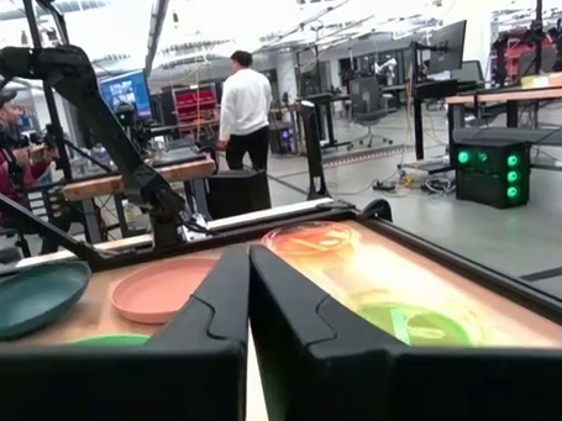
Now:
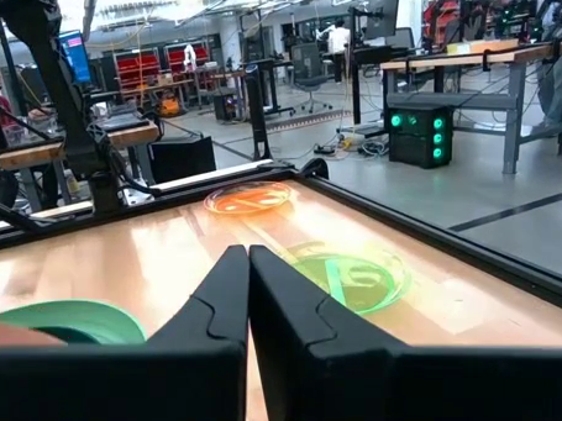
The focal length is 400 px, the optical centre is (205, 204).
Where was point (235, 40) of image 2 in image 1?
[291, 75]
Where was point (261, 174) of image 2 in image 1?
[320, 214]
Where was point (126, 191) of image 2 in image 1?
[185, 227]
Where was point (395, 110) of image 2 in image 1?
[463, 146]
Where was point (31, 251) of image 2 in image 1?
[94, 282]
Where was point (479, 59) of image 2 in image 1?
[560, 93]
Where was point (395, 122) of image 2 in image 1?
[463, 159]
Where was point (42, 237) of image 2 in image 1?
[105, 268]
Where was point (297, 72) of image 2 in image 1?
[355, 106]
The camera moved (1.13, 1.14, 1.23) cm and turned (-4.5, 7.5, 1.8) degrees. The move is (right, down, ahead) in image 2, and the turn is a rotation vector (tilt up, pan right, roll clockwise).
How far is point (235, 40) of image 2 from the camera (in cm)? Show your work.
Same point in image 1: (291, 75)
Lens distortion: small
With the camera's turn undone = (291, 75) rotated by (4.5, -7.5, -1.8) degrees = (234, 40)
Shift in x = 234 − 235 = -1 px, too small to triangulate
Estimated depth ≈ 490.7 cm
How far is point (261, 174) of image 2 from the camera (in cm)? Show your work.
Same point in image 1: (320, 214)
Lens distortion: small
With the camera's turn undone = (320, 214) rotated by (4.5, -7.5, -1.8) degrees = (265, 180)
Shift in y = 180 − 174 = 6 px, too small to triangulate
Estimated depth ≈ 83.7 cm
